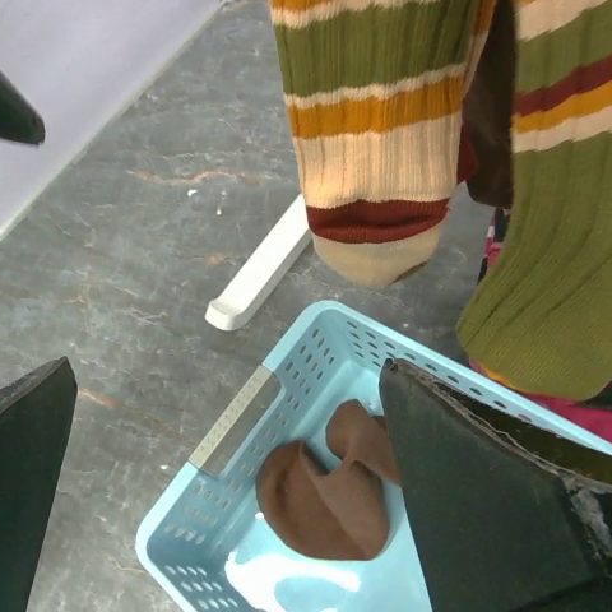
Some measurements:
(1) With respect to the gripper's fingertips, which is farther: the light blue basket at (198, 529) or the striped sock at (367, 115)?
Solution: light blue basket
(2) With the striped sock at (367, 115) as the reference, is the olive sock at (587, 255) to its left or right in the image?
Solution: right
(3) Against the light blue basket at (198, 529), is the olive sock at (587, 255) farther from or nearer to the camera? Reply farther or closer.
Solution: closer
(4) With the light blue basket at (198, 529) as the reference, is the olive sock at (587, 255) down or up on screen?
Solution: up
